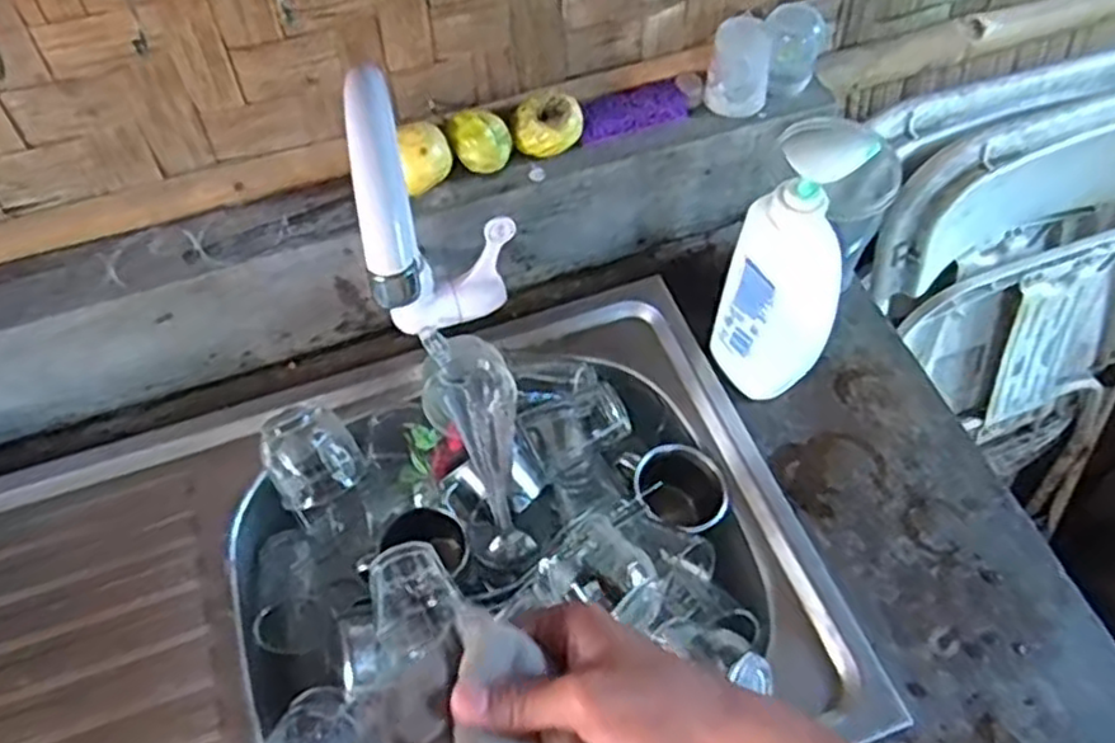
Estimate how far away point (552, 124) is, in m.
0.66
